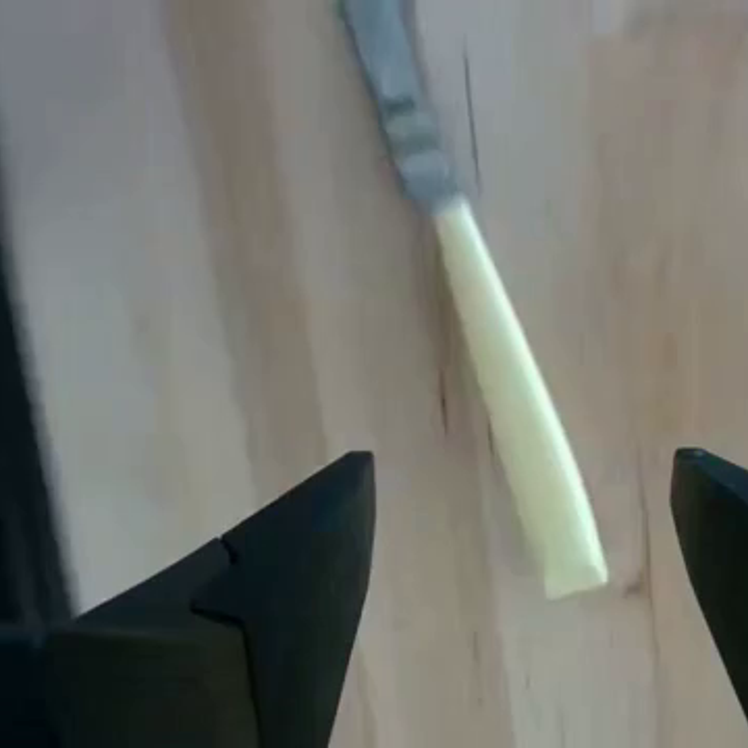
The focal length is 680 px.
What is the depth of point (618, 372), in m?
0.18
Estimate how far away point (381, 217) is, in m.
0.19
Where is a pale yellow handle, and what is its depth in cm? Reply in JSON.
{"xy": [530, 439], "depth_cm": 19.0}
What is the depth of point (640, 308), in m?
0.18
